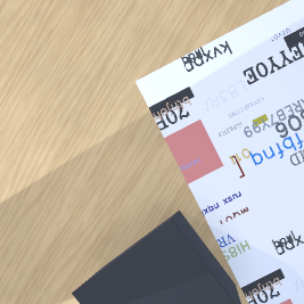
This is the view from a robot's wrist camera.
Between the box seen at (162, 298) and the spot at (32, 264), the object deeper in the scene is the spot at (32, 264).
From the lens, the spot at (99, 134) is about 0.31 metres away.
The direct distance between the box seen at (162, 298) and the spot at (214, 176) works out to 0.12 metres.
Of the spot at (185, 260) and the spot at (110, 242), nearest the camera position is the spot at (185, 260).
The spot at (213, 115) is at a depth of 0.30 metres.
